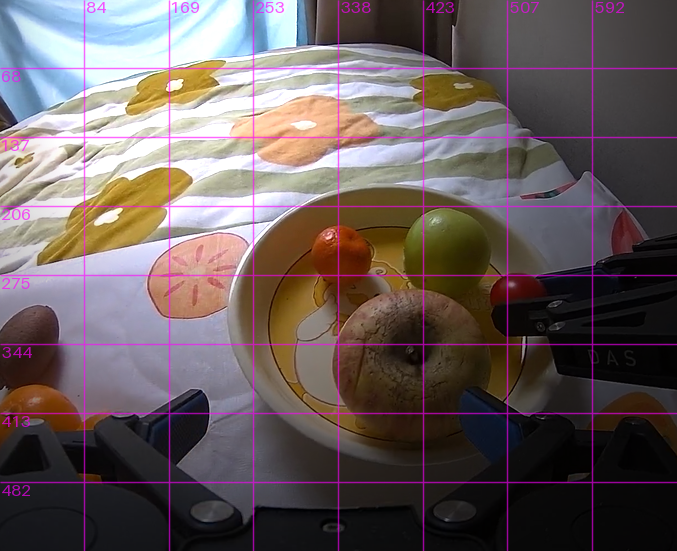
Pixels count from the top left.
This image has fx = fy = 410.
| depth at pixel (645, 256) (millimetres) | 163 |
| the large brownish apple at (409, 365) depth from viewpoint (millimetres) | 166 |
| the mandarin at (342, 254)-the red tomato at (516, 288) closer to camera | red tomato |
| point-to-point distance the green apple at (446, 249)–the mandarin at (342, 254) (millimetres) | 62 |
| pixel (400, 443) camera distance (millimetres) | 175 |
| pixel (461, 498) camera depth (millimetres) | 63 |
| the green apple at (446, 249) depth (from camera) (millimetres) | 230 |
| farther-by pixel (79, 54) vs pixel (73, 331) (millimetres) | 863 |
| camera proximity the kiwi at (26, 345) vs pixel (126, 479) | pixel (126, 479) |
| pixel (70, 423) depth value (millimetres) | 175 |
